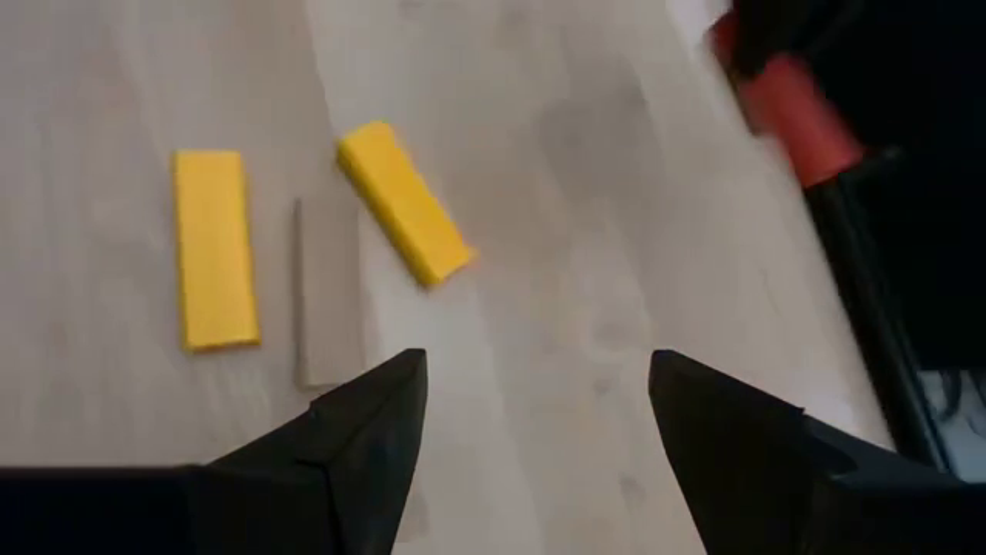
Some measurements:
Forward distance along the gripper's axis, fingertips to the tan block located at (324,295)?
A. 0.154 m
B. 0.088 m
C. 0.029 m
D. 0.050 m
B. 0.088 m
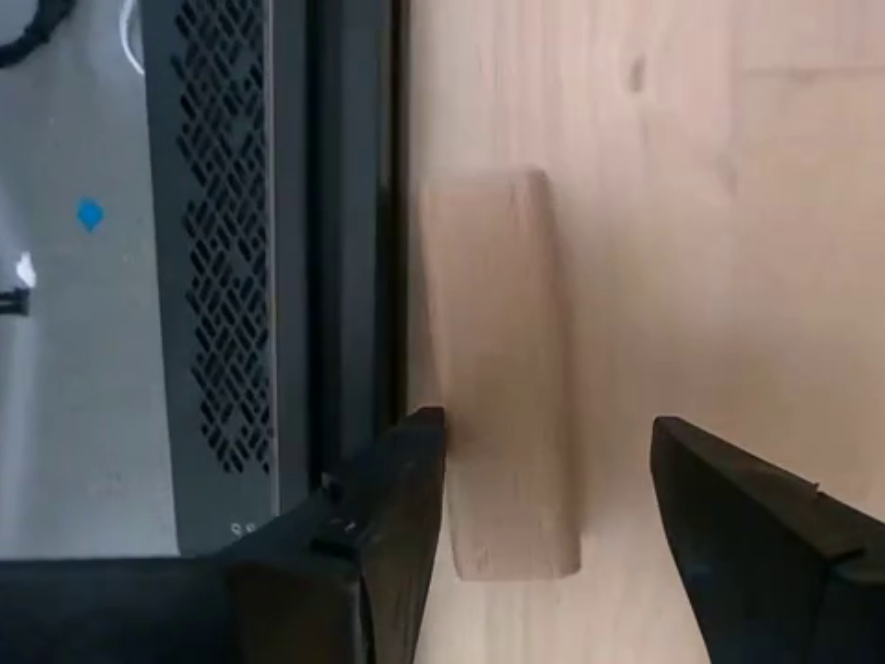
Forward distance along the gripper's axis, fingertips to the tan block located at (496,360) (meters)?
0.008 m
